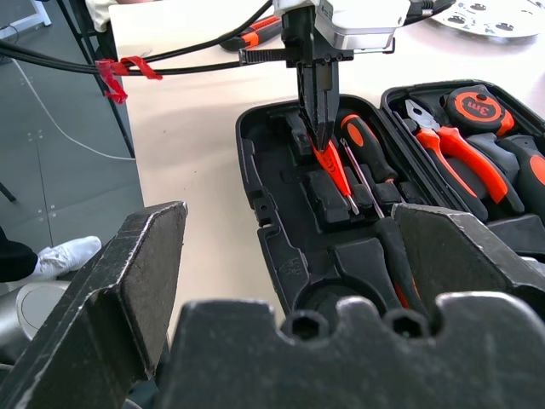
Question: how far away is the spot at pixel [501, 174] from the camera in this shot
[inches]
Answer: 10.6 inches

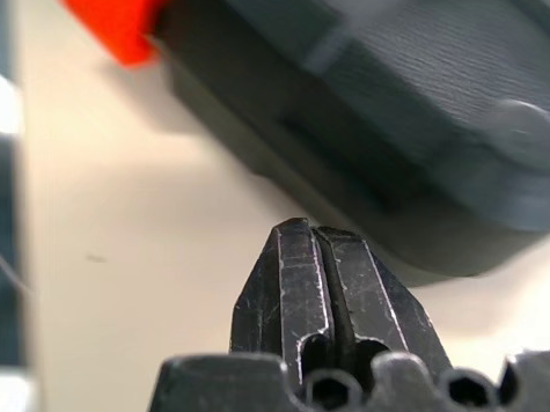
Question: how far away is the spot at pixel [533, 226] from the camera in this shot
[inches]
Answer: 4.0 inches

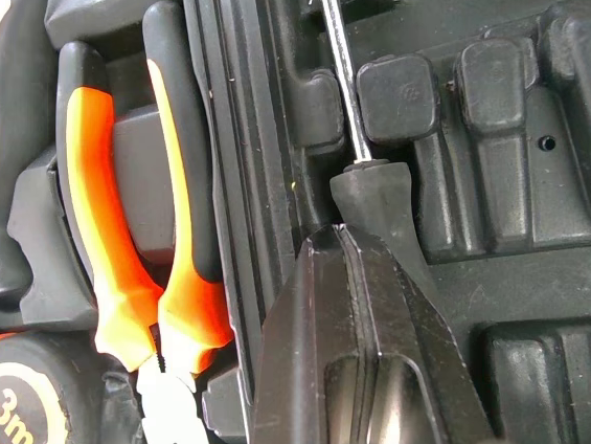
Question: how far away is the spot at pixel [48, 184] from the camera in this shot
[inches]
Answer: 4.9 inches

